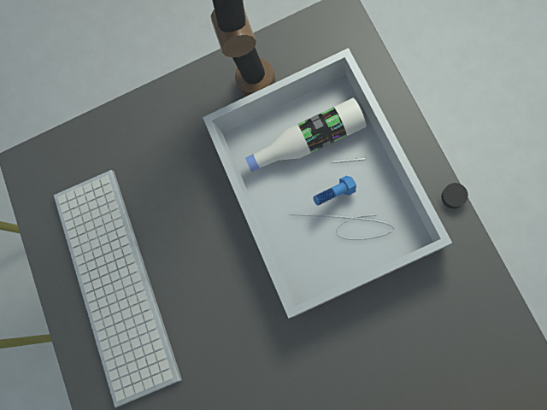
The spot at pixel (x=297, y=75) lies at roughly 87.2 centimeters from the camera.
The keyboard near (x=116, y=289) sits 91.4 centimeters from the camera.
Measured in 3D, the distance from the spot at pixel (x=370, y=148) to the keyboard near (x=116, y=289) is 55.4 centimeters.
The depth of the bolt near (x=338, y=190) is 84.8 centimeters.
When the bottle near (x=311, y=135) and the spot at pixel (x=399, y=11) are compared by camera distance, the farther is the spot at pixel (x=399, y=11).
